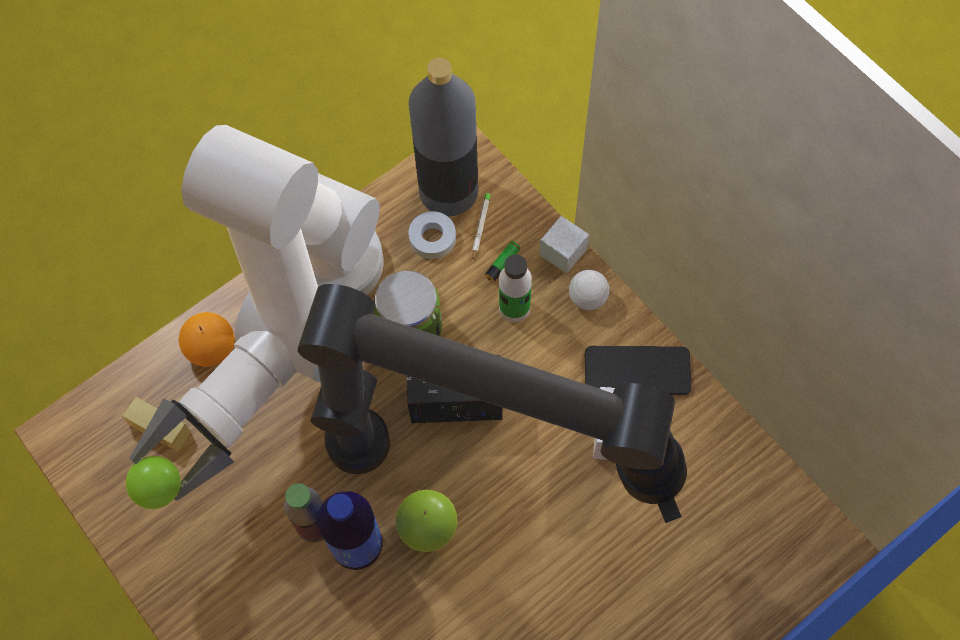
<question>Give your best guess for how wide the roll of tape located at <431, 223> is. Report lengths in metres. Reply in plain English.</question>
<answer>Width-wise, the roll of tape located at <431, 223> comes in at 0.07 m.</answer>
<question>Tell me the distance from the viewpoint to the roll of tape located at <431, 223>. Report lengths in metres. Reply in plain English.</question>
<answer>In this image, the depth of the roll of tape located at <431, 223> is roughly 1.82 m.</answer>
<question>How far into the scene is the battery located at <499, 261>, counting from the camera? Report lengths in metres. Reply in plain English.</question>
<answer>Along the camera's viewing axis, the battery located at <499, 261> is 1.79 m out.</answer>
